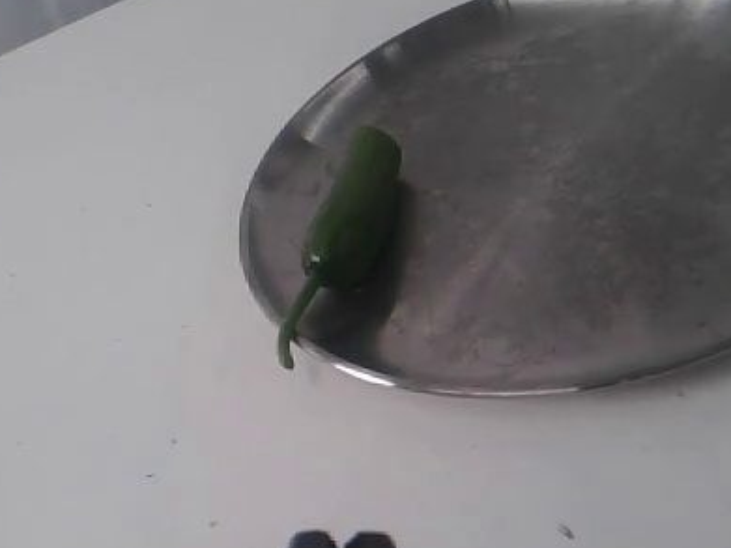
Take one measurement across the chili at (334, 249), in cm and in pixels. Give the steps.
True size ≈ 2.6 cm
Opposite edges: (306, 236), (370, 267)
Apparent size = √((370 − 306)² + (267 − 236)²) = 71 px
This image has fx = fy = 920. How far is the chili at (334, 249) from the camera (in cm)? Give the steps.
Distance = focal length × true size ÷ apparent size = 920 × 2.6 ÷ 71 = 33.7 cm
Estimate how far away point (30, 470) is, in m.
0.32
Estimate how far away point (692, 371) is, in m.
0.26
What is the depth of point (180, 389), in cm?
32.6
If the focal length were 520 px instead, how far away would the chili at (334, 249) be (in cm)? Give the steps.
Distance = focal length × true size ÷ apparent size = 520 × 2.6 ÷ 71 = 19.0 cm
